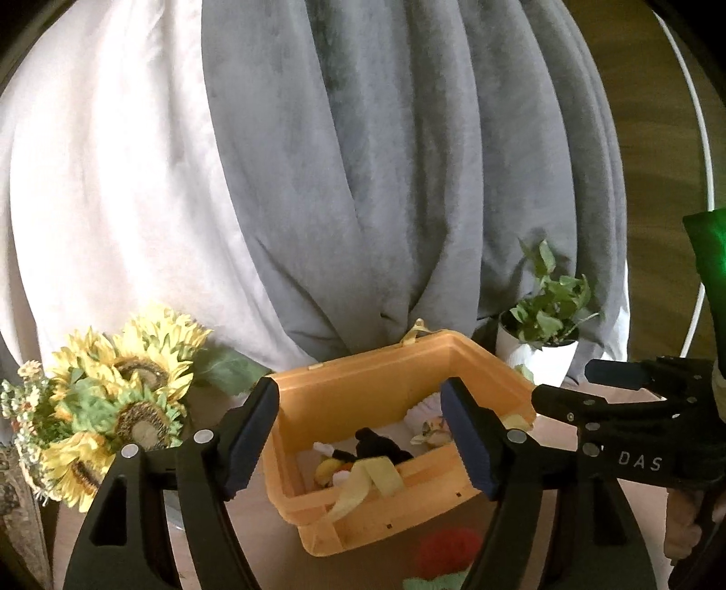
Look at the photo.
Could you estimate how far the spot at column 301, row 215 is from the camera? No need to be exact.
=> about 30 centimeters
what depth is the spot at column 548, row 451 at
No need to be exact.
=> about 6 centimeters
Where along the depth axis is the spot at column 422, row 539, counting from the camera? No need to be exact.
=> about 23 centimeters
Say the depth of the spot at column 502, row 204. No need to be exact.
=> about 38 centimeters
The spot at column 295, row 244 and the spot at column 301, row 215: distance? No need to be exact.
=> about 4 centimeters
